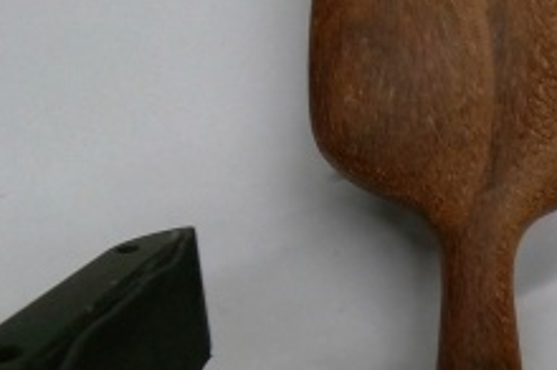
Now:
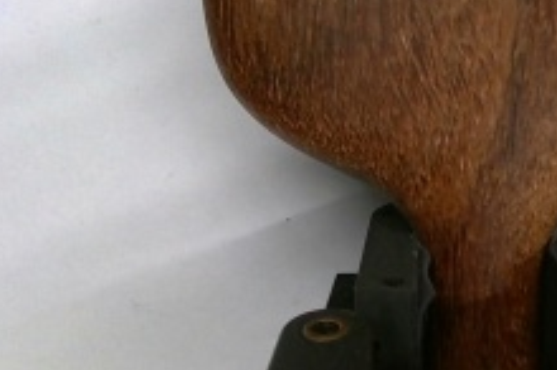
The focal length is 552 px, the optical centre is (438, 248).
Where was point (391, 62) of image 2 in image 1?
[422, 132]
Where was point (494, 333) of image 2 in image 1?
[487, 304]
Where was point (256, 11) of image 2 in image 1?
[344, 105]
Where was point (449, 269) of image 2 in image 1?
[456, 261]
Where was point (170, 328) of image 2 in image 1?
[244, 331]
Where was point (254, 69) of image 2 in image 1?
[341, 136]
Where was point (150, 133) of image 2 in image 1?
[243, 197]
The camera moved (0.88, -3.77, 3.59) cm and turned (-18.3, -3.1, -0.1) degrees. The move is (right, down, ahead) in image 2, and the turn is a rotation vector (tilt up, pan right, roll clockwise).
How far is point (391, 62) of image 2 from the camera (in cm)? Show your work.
Same point in image 1: (422, 132)
Lens distortion: small
With the camera's turn undone = (422, 132) rotated by (18.3, 3.1, 0.1) degrees = (452, -73)
Parallax in y = -73 - 62 = -135 px
Pixels from centre = -73 - 248 = -321 px
Depth = (focal length * move down - pixels from centre * move ahead) / parallax = (552 * (-3.77) - (-321) * 3.59) / (-135) = (-2081.04 - (-1152.39)) / (-135) = -928.65 / (-135) = 6.9 cm
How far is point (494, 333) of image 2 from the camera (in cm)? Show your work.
Same point in image 1: (487, 304)
Lens distortion: small
With the camera's turn undone = (487, 304) rotated by (18.3, 3.1, 0.1) degrees = (519, 125)
Parallax in y = 125 - 333 = -208 px
Pixels from centre = 125 - 248 = -123 px
Depth = (focal length * move down - pixels from centre * move ahead) / parallax = (552 * (-3.77) - (-123) * 3.59) / (-208) = (-2081.04 - (-441.57)) / (-208) = -1639.47 / (-208) = 7.9 cm
